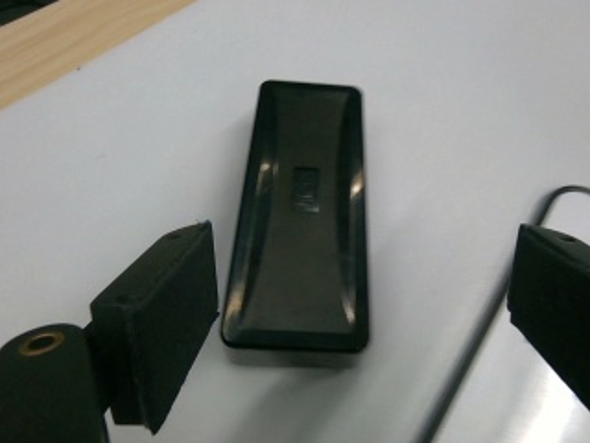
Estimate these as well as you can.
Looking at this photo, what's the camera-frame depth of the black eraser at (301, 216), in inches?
Around 6.0 inches
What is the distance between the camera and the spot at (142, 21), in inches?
Around 10.3 inches
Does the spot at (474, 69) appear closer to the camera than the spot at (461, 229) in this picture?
No
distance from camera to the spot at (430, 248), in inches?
Around 7.0 inches
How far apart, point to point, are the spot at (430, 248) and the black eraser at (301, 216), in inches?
Around 2.6 inches
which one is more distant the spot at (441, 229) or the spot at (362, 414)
The spot at (441, 229)
